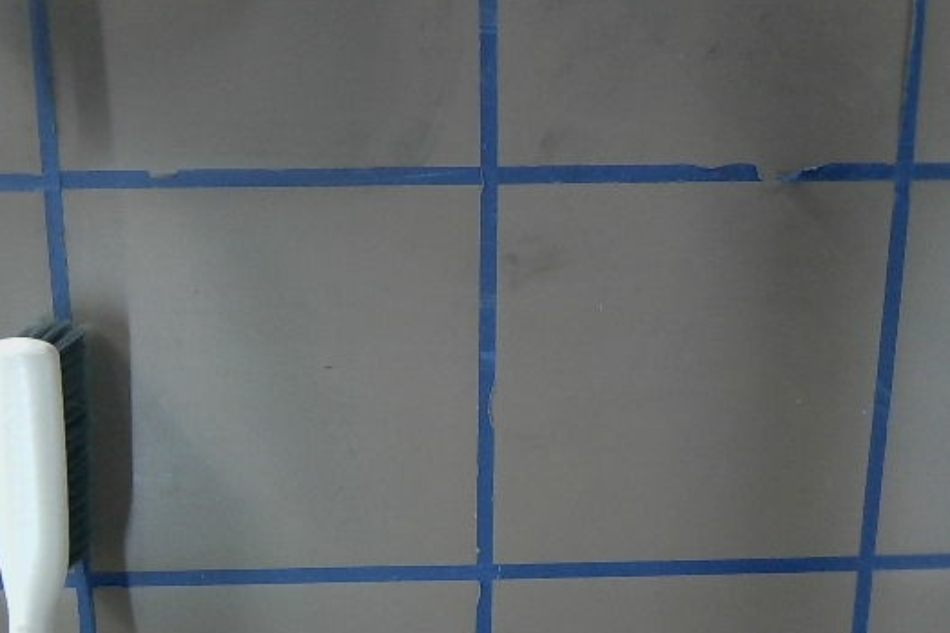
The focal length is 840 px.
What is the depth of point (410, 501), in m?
0.504
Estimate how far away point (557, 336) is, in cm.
48.7
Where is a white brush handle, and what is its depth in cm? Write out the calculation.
Pixel: (26, 409)
Edge pixels: (0, 564), (65, 562)
Apparent span = sqrt((65 - 0)**2 + (564 - 562)**2) = 65 px
Actual span ~ 3.3 cm
Depth = focal length * actual span / apparent span = 840 * 3.3 / 65 = 42.6 cm
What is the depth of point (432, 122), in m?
0.462
